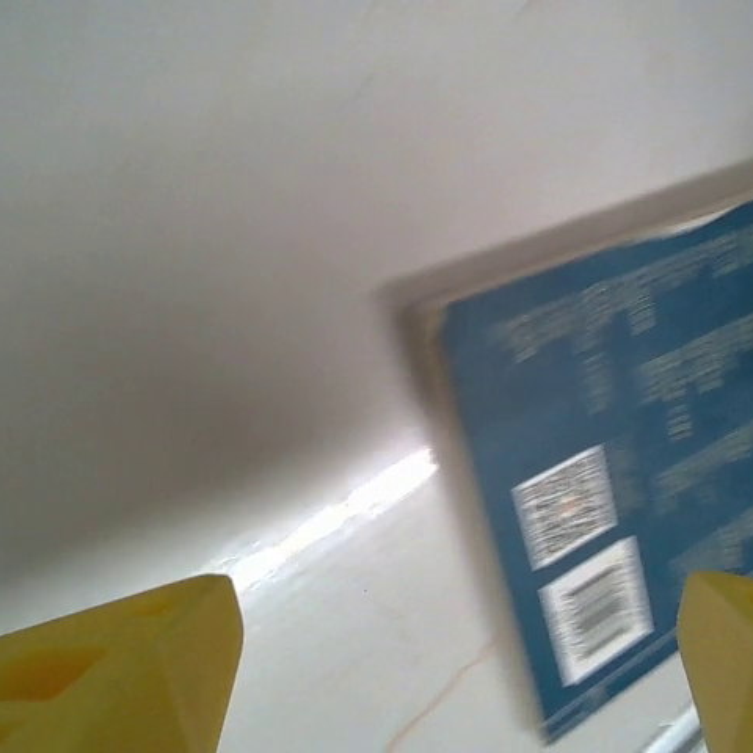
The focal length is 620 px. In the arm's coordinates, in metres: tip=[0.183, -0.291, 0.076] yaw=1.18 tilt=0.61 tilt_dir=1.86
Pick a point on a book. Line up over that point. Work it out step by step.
Book: pixel (702, 438)
Spot straight below the gripper: (343, 511)
Gap right in the image ≈ 0.108 m
Gap up in the image ≈ 0.008 m
Image right, in the arm's axes = (cos(yaw), sin(yaw)) = (cos(1.18), sin(1.18)) = (0.381, 0.925)
Image up, in the arm's axes = (-sin(yaw), cos(yaw)) = (-0.925, 0.381)
Move = gap right * image right + gap up * image up = 0.108 * (0.381, 0.925) + 0.008 * (-0.925, 0.381) = (0.034, 0.103) m
Goal = tip + move = (0.183, -0.291) + (0.034, 0.103) = (0.217, -0.188) m
Distance to move = sqrt(0.034^2 + 0.103^2) = 0.108 m
Lined up before moving (within 0.02 m)? 0.108 >= 0.02, so no
